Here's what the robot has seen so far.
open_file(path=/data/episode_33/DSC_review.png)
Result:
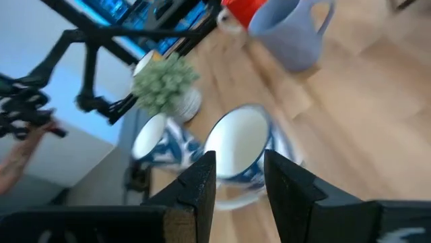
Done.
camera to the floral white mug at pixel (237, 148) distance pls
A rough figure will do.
22 centimetres.

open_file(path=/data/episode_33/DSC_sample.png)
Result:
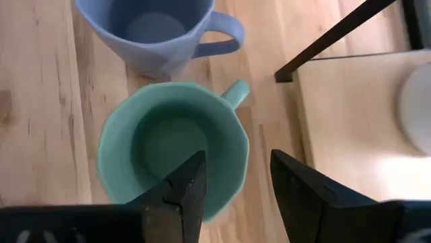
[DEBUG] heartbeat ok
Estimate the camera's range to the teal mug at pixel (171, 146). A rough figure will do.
20 centimetres.

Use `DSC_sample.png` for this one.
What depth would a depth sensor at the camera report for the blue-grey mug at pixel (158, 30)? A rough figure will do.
23 centimetres.

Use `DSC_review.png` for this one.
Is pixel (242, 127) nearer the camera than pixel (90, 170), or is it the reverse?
Pixel (242, 127).

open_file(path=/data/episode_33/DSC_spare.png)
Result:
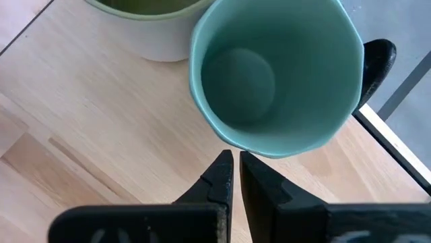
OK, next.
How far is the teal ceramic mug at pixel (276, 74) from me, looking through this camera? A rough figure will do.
18 centimetres.

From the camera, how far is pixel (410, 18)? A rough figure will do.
120 centimetres.

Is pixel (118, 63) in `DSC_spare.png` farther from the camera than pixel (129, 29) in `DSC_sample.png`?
No.

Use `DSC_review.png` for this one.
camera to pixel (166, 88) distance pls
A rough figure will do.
43 centimetres.

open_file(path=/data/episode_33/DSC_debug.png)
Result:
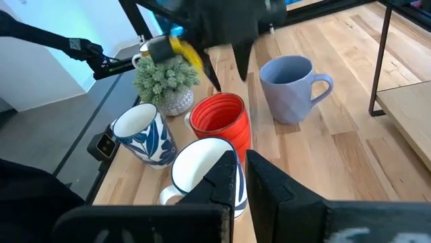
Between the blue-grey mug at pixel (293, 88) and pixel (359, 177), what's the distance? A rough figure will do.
16 centimetres.

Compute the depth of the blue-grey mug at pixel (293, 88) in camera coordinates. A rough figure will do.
34 centimetres.

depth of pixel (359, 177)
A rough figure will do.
30 centimetres.

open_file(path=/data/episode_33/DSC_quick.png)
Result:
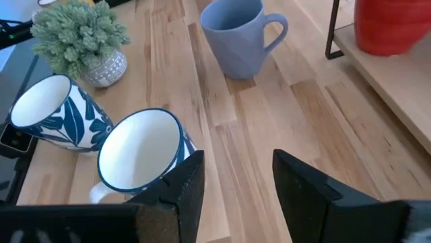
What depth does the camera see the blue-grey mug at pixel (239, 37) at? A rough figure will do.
28 centimetres.

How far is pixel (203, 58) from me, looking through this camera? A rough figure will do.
41 centimetres.

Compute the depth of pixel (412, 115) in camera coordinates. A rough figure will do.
21 centimetres.

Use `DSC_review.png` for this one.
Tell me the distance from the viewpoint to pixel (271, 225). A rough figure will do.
26 centimetres.

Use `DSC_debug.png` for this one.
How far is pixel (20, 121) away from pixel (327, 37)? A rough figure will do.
402 centimetres.

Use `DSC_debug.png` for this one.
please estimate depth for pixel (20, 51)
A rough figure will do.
263 centimetres.

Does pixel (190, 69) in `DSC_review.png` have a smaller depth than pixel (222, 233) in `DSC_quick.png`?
No.

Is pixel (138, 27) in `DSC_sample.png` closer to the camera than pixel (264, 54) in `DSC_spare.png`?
No.

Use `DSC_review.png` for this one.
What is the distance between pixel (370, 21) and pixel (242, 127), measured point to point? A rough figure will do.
27 centimetres.

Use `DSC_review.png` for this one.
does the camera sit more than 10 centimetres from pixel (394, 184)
Yes.

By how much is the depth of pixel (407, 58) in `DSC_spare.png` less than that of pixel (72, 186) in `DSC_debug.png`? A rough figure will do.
57 centimetres.

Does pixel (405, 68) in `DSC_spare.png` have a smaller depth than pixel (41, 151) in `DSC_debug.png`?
Yes.

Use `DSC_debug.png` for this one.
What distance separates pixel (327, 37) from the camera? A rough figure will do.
58 centimetres.

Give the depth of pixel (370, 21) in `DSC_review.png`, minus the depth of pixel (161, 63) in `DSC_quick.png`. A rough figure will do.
-11 centimetres.

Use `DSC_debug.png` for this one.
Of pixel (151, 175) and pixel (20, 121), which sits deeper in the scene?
Pixel (20, 121).

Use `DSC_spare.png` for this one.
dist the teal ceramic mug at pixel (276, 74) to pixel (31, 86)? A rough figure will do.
20 centimetres.

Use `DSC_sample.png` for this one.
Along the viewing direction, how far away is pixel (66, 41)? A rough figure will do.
21 centimetres.

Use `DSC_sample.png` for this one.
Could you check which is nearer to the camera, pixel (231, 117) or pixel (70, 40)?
Pixel (231, 117).

